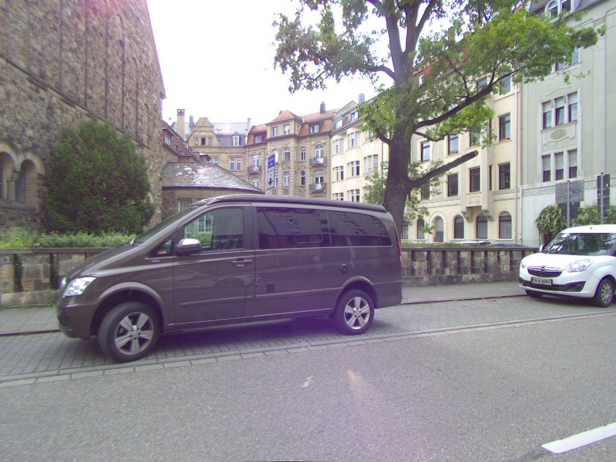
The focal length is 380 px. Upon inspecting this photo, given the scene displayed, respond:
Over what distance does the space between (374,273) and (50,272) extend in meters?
6.45

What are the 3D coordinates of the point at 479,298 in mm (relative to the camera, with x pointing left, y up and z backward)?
(-4159, -1569, -9406)

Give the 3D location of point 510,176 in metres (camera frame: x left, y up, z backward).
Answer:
(-15.31, 3.95, -29.60)

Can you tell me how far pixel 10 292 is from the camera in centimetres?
690

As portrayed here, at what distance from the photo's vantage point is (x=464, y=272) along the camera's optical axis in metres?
12.2

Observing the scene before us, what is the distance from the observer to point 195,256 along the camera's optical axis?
4.65 m

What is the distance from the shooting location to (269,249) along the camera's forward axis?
513cm

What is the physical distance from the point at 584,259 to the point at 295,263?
7.15m

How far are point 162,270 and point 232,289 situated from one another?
35.5 inches

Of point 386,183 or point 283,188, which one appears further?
point 283,188

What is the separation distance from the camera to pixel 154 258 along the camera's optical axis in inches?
174

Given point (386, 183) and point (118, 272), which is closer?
point (118, 272)

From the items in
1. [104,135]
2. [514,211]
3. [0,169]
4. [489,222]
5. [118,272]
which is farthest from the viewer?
[489,222]

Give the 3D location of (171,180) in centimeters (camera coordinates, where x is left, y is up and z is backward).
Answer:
(1046, 370, -2852)

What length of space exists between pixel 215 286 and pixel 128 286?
1019 mm

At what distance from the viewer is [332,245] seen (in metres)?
5.57

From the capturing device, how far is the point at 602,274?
359 inches

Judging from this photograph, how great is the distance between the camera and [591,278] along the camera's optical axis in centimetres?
871

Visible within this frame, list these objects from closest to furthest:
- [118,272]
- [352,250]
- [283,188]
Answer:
[118,272], [352,250], [283,188]

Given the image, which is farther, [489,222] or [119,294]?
[489,222]

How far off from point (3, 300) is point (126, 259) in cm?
448

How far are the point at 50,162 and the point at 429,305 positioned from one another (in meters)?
13.4

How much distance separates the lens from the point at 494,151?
3076cm
